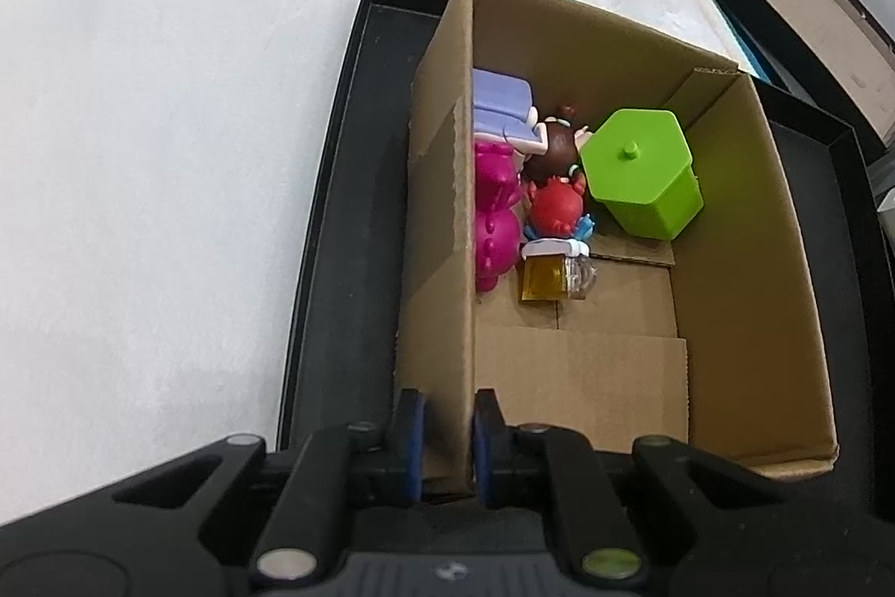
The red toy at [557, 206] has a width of 2.6 centimetres.
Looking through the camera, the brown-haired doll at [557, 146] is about 27.5 centimetres away.
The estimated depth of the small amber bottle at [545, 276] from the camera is 26.0 centimetres.
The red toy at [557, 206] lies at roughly 26.0 centimetres from the camera.
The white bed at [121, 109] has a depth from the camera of 25.8 centimetres.
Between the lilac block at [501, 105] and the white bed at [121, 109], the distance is 20.5 centimetres.
